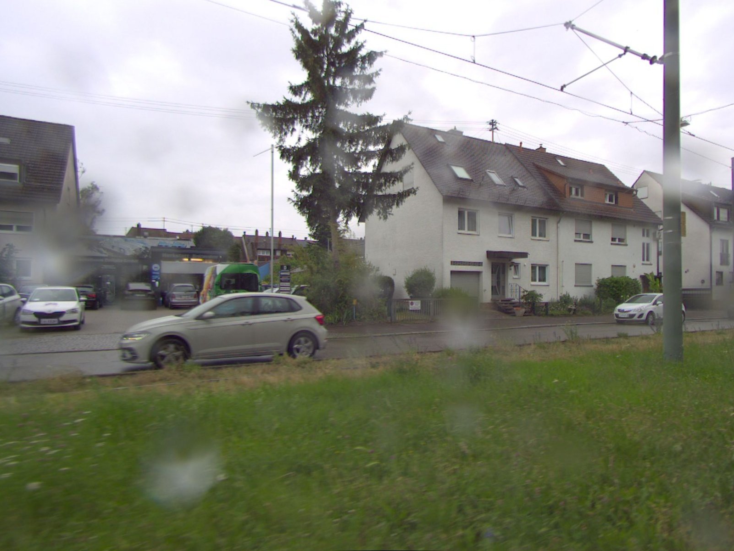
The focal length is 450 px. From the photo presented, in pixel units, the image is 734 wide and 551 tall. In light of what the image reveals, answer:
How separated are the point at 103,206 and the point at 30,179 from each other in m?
15.6

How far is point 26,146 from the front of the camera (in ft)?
111

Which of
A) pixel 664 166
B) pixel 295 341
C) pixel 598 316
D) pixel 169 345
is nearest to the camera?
pixel 664 166

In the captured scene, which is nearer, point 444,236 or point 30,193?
point 444,236

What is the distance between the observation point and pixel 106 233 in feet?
130

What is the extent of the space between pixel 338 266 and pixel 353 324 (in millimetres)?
4875

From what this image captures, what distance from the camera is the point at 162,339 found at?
8.58 metres

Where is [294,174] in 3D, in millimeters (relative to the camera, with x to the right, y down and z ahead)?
(-3179, -4289, 20300)

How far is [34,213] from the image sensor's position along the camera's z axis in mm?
31257

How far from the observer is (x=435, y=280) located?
25.2 m

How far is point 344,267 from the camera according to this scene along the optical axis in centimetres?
2159

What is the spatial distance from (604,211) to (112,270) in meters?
34.3

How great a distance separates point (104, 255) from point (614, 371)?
1317 inches

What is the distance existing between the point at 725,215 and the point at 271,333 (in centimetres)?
4645

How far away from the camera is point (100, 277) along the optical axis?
31849mm

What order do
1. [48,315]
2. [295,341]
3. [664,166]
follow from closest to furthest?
[664,166] < [295,341] < [48,315]

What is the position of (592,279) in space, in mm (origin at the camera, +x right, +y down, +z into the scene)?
(15633, 257, 30458)

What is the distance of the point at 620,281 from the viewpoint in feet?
92.7

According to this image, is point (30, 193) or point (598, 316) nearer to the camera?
point (598, 316)

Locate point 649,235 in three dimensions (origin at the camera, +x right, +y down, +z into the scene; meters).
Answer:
(21.79, -2.98, 33.64)

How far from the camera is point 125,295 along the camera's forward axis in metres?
27.5

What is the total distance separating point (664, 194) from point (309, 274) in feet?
48.1

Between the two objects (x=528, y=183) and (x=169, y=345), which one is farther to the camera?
(x=528, y=183)
